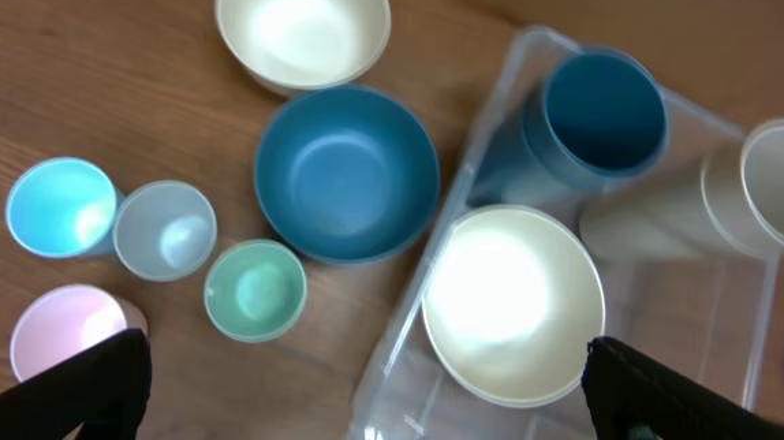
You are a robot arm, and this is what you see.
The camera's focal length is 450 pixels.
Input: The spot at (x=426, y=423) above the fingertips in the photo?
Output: No
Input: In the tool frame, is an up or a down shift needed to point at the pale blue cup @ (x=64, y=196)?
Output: Down
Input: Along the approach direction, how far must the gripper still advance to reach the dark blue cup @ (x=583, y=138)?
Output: 10.6 in
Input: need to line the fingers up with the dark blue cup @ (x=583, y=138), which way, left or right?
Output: Right
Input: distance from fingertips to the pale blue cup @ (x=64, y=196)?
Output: 15.5 in
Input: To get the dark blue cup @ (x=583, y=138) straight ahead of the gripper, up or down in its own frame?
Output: Down
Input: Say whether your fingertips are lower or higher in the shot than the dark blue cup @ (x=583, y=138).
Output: Lower
